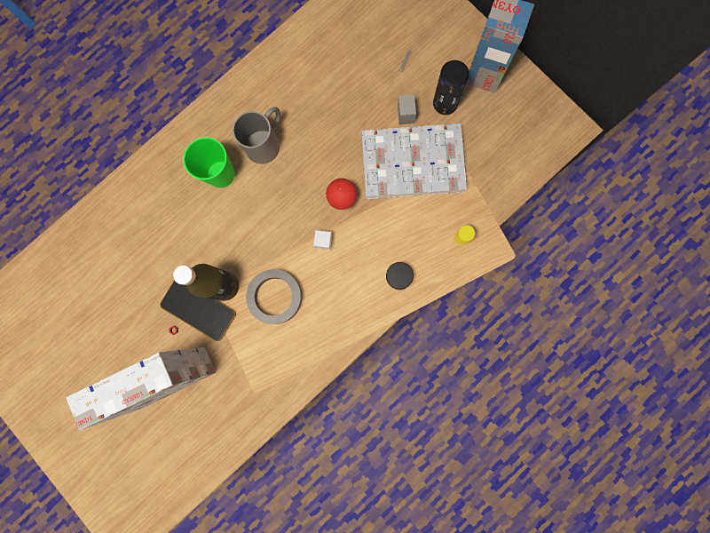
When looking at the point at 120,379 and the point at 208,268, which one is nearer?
the point at 120,379

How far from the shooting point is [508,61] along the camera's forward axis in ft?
3.124

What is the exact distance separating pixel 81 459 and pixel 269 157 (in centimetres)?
71.5

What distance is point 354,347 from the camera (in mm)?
1028

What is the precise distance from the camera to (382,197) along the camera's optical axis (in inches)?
41.70

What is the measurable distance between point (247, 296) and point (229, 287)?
51mm

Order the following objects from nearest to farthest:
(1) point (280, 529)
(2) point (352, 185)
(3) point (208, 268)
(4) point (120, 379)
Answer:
(4) point (120, 379) → (3) point (208, 268) → (2) point (352, 185) → (1) point (280, 529)

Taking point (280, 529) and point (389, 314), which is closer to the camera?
point (389, 314)

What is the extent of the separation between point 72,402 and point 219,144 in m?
0.517

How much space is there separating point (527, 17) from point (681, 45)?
9.47 inches

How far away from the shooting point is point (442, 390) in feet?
6.317

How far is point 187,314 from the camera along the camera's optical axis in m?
1.039

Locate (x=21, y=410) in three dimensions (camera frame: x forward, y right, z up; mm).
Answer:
(1039, -677, -293)

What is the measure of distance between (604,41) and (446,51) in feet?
1.035

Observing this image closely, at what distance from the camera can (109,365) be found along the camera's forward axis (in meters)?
1.043

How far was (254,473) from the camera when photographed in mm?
1917

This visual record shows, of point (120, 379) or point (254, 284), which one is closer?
point (120, 379)

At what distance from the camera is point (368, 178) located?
1.042 meters

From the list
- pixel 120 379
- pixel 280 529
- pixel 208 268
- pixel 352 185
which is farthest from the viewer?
pixel 280 529

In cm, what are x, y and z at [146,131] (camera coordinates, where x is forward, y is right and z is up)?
(209.3, -85.1, 55.0)

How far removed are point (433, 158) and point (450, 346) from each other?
41.83 inches

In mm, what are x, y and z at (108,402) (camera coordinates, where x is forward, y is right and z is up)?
(811, -390, -216)

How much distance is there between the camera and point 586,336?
192.8 cm
